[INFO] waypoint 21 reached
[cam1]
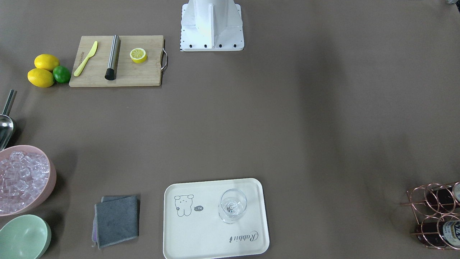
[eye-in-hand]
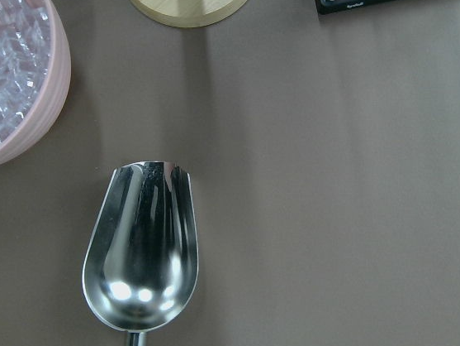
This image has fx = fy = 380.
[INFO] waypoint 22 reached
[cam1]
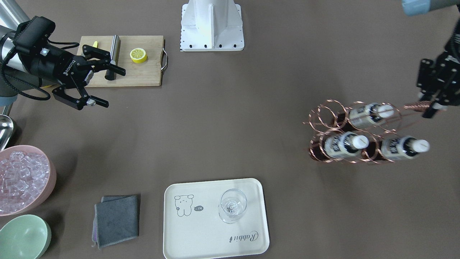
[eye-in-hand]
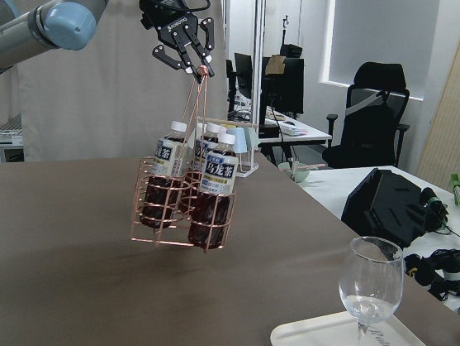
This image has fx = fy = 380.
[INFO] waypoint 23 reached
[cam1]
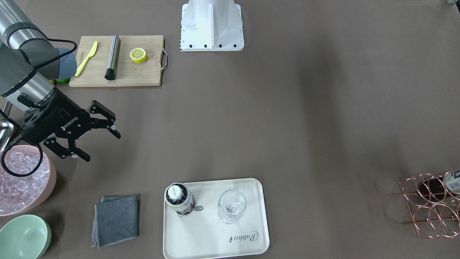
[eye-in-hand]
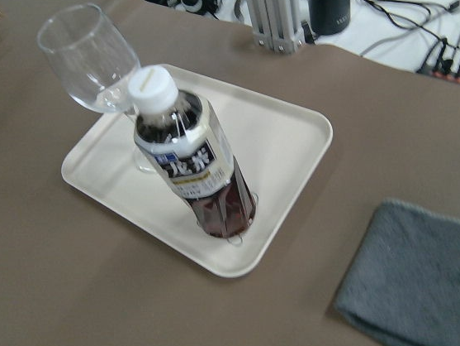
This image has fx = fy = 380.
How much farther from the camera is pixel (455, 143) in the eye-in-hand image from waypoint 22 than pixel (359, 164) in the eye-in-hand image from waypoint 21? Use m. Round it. 2.24
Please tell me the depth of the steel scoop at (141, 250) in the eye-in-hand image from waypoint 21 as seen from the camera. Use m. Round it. 0.33
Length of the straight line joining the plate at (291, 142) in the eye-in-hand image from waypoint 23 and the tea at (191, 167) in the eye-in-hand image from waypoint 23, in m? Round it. 0.19
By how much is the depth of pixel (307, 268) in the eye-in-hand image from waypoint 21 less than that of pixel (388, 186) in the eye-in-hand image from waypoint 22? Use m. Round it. 0.71
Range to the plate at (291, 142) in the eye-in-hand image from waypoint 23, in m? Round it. 0.45
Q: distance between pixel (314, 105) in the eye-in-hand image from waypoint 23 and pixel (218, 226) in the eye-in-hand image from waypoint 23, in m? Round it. 0.20
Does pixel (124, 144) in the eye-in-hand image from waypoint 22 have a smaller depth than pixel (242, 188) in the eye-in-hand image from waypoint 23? No.
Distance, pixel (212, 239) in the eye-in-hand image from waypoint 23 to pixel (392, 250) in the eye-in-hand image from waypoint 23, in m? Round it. 0.18
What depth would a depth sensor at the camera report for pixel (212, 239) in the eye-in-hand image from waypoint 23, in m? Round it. 0.41
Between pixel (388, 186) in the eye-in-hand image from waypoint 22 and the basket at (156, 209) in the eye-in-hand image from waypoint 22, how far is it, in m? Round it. 0.68
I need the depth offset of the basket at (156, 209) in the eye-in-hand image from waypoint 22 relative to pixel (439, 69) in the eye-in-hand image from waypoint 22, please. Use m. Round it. -2.24
